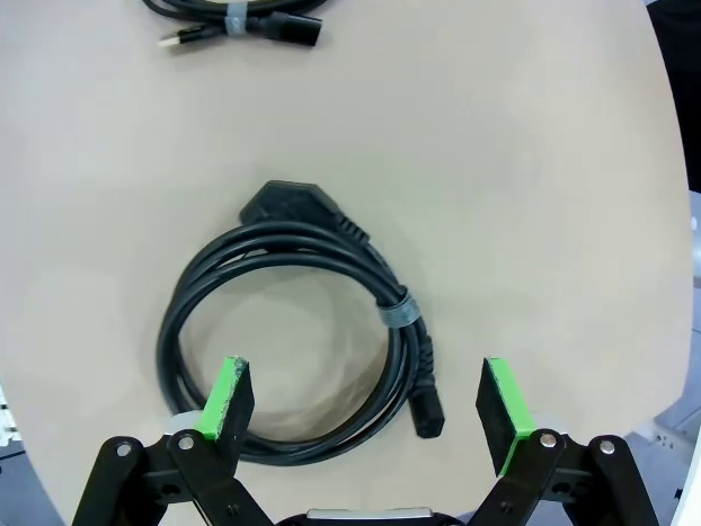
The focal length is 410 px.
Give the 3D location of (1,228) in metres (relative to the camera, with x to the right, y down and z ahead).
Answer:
(-0.230, -0.024, 0.197)

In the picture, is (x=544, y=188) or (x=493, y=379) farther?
(x=544, y=188)

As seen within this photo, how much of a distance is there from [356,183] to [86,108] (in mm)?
177

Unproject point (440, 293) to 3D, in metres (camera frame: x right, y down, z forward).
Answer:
(0.056, 0.019, 0.252)

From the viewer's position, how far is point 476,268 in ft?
0.835

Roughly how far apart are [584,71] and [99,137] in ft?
1.136

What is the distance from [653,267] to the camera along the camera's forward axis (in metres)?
0.286

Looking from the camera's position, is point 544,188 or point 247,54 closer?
point 247,54

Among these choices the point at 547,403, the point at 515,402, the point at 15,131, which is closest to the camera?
the point at 515,402

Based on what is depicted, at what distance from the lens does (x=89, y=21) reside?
19.4 cm

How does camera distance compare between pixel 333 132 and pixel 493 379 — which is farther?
pixel 333 132

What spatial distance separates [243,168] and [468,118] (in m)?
0.144

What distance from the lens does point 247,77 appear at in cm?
21.9

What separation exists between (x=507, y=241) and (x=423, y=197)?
0.067 m

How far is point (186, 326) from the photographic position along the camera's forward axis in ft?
0.743

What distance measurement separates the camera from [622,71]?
0.264 meters

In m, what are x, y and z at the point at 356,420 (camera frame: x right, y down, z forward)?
(0.004, 0.094, 0.230)

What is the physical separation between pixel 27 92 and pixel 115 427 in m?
0.232

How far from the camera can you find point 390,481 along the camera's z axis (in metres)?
0.260

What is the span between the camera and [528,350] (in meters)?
0.269

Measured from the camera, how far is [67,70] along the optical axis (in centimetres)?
19.6

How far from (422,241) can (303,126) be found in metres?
0.099

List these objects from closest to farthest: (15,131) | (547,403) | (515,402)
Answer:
(515,402) → (15,131) → (547,403)
